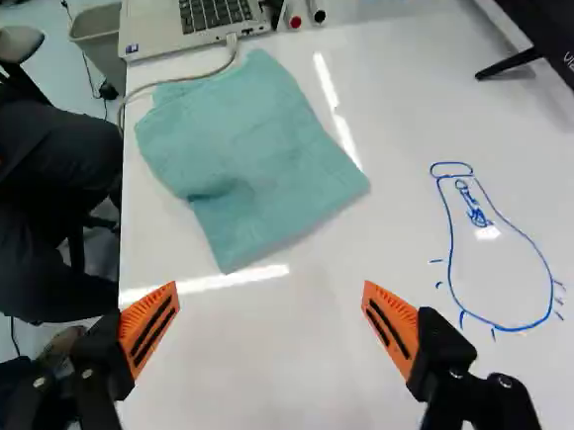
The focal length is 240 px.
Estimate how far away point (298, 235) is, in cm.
23.2
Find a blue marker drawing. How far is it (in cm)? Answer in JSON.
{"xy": [500, 254], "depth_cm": 21.4}
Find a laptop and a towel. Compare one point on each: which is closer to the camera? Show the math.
Laptop: at (198, 14), depth ≈ 34.9 cm
Towel: at (252, 151), depth ≈ 23.6 cm
Comparison: 23.6 < 34.9
Closer: towel
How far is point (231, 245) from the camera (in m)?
0.22
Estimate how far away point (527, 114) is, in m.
0.27
